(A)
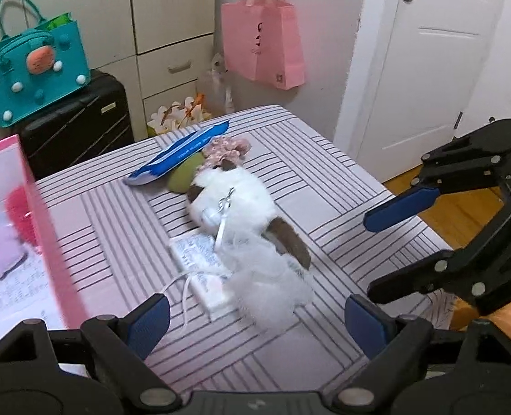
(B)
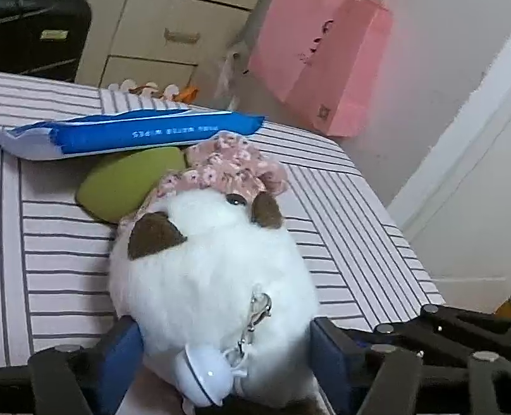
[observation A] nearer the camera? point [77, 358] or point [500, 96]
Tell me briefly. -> Depth-wise, of point [77, 358] and point [500, 96], the nearer is point [77, 358].
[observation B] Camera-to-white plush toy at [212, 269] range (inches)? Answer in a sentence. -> The z-distance from the camera to the white plush toy at [212, 269] is 5.7 inches.
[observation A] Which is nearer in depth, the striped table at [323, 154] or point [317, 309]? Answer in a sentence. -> Of the striped table at [323, 154] and point [317, 309], nearest the camera position is point [317, 309].
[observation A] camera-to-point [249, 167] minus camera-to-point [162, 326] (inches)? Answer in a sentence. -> How much farther point [249, 167] is than point [162, 326] from the camera: 11.5 inches.
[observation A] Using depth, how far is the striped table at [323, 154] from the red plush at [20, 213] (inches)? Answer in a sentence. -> The distance from the striped table at [323, 154] to the red plush at [20, 213] is 15.4 inches.
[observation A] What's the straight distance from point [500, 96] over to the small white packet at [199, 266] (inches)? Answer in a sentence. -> The direct distance between point [500, 96] and the small white packet at [199, 266] works out to 65.5 inches.
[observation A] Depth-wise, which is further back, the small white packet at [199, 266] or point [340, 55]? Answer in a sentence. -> Seen from the camera, of the small white packet at [199, 266] and point [340, 55] the further one is point [340, 55].
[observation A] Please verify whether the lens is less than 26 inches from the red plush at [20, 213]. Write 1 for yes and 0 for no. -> 1
